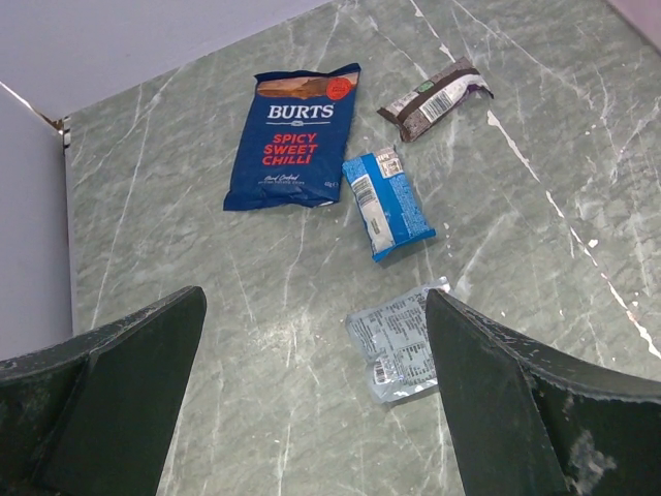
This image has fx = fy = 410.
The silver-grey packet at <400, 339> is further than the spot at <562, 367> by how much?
Something like 26.2 cm.
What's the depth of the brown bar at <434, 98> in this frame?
That's 43.0 cm.
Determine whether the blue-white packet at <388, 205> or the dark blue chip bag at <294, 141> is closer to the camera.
Closer: the blue-white packet
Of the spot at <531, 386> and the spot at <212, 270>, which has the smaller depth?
I'd say the spot at <531, 386>.
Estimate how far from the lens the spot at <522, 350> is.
About 9.1 cm.
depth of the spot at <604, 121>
The depth is 40.5 cm.
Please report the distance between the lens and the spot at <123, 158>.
The spot at <123, 158> sits about 52.2 cm away.
